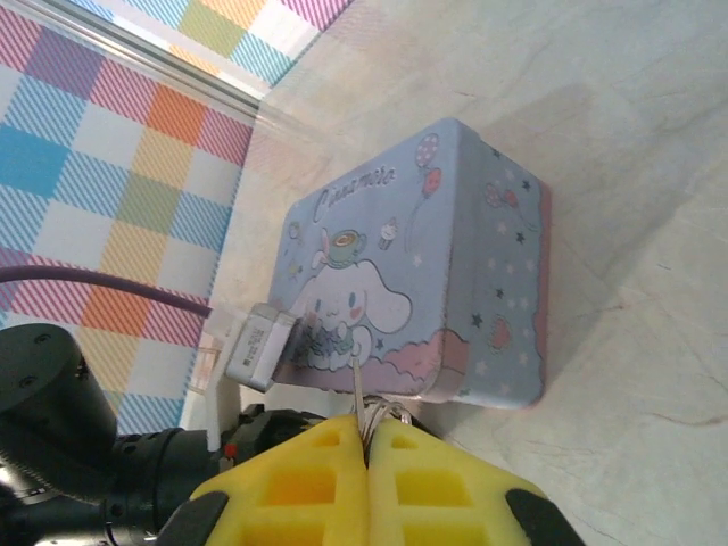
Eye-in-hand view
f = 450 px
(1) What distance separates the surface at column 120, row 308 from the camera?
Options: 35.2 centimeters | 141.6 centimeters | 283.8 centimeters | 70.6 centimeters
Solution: 70.6 centimeters
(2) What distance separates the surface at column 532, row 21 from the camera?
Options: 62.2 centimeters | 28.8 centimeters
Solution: 28.8 centimeters
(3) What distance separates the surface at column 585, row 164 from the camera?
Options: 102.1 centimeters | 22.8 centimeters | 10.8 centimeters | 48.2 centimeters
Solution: 22.8 centimeters
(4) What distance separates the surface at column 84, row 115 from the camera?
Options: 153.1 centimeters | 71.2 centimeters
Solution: 71.2 centimeters
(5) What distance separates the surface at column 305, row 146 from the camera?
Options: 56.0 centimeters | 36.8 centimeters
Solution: 56.0 centimeters
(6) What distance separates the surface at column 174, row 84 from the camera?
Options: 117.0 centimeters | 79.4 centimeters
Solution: 79.4 centimeters
